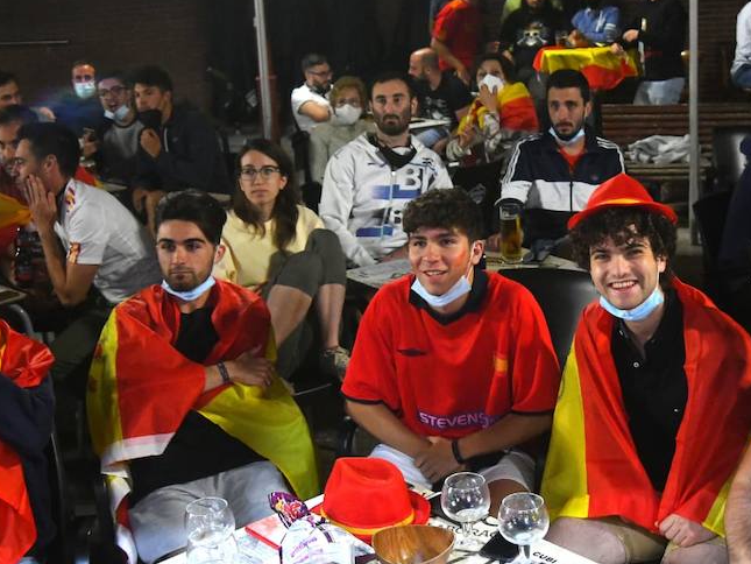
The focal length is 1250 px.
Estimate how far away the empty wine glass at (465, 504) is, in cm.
284.2
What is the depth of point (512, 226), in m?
5.04
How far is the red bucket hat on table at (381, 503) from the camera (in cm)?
278.3
